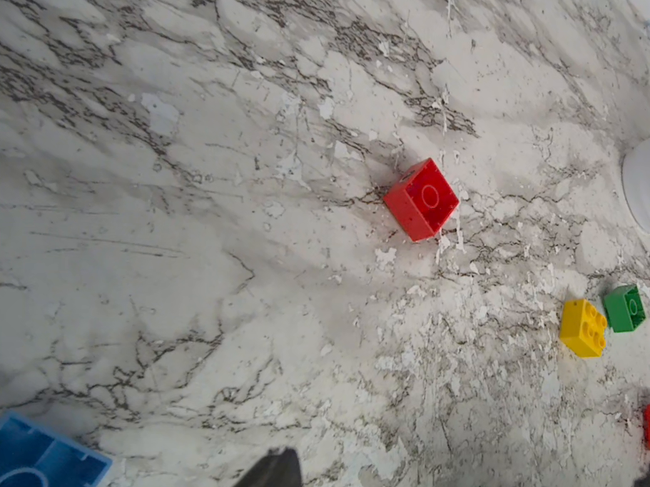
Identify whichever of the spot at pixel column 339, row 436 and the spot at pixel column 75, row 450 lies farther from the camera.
the spot at pixel column 339, row 436

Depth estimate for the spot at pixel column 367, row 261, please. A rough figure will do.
27 cm

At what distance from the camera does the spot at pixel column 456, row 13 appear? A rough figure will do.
35 cm

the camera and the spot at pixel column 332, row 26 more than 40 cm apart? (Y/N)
N

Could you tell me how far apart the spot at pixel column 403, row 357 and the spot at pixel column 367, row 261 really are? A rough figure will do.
5 cm

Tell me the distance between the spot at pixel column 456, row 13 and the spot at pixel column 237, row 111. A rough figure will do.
20 cm

